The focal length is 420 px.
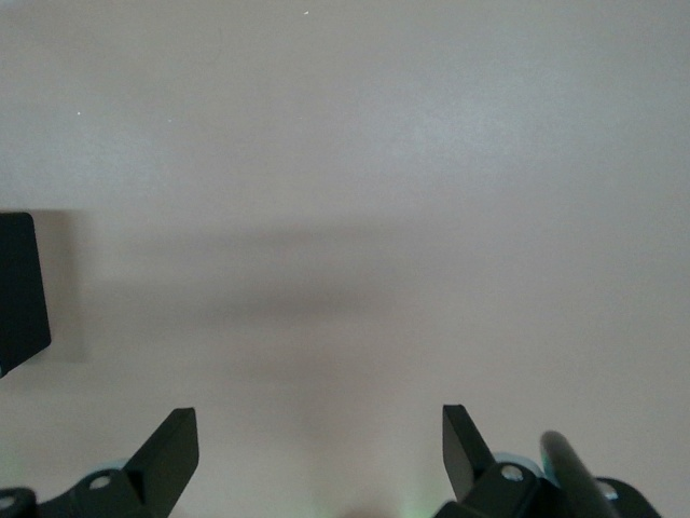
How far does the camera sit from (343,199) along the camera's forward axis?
59.2 centimetres

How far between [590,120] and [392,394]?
0.47m

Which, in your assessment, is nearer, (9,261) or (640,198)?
(640,198)

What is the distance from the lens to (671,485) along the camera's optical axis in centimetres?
62.5

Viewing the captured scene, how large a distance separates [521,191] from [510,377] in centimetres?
27.3

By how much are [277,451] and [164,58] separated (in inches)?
24.58

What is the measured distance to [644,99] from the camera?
524 mm

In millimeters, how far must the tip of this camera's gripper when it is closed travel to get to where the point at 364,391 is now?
507

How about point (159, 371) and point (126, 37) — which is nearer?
point (126, 37)

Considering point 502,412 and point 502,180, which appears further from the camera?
point 502,412

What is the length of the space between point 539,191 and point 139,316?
0.63m

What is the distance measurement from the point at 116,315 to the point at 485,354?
1.906 ft

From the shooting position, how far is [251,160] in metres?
0.59

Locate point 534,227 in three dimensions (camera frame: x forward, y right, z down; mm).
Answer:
(571, 256, -46)

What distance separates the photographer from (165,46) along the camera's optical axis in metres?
0.57

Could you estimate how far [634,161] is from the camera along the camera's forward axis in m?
0.54

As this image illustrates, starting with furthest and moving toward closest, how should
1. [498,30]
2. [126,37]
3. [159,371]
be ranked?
1. [159,371]
2. [126,37]
3. [498,30]

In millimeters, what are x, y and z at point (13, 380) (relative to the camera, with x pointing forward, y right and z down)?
(715, -578, 207)

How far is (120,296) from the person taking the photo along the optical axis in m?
0.66

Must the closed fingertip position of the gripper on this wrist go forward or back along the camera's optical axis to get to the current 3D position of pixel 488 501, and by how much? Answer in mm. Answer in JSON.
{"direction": "back", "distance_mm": 70}

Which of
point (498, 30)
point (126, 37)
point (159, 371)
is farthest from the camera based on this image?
point (159, 371)

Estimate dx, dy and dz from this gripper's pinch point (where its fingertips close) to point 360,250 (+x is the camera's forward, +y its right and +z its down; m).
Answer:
(0.440, 0.029, -0.074)

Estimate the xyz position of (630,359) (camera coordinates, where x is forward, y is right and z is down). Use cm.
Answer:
(59.3, 40.5, 14.2)

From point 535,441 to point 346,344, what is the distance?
1.069 ft

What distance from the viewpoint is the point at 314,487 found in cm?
69.4

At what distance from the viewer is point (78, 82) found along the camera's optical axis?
23.55 inches

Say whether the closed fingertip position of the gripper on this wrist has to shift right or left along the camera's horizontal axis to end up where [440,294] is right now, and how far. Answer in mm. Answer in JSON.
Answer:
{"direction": "right", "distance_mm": 145}
